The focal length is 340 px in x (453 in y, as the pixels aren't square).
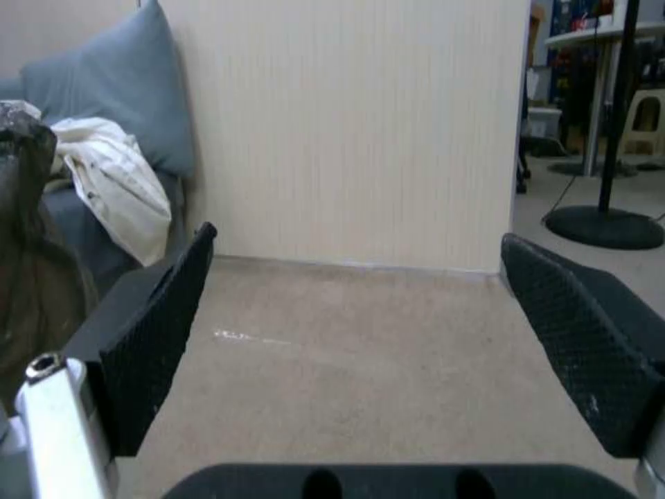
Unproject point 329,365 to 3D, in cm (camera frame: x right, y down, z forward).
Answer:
(-1.0, 20.1, 77.2)

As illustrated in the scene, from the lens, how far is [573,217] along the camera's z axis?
4.707ft

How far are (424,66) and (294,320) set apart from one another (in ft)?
2.25

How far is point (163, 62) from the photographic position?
1.10 meters

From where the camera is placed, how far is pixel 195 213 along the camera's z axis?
130.4cm

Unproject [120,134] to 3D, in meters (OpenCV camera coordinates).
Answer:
(-0.676, -0.269, 1.064)

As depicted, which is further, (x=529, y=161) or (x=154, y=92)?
(x=529, y=161)

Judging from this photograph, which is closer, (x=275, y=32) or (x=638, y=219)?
(x=275, y=32)

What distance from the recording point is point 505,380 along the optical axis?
2.294ft

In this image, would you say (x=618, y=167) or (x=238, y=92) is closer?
(x=238, y=92)

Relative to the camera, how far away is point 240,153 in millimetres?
1208

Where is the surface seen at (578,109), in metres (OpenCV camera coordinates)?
(2.274, -0.968, 3.118)

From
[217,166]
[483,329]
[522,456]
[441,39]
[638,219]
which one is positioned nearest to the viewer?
[522,456]

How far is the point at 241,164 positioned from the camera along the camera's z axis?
121.7 cm

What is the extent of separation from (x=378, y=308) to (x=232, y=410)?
0.46 m

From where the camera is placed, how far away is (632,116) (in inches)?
111.66

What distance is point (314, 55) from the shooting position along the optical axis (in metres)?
1.08

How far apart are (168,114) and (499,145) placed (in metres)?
1.06

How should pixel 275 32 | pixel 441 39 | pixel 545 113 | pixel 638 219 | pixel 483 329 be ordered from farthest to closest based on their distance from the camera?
pixel 545 113, pixel 638 219, pixel 275 32, pixel 441 39, pixel 483 329

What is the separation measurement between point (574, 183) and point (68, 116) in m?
2.60

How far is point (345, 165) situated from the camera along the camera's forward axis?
113.7cm

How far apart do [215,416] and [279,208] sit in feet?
2.18

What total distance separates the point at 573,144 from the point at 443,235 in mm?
2928
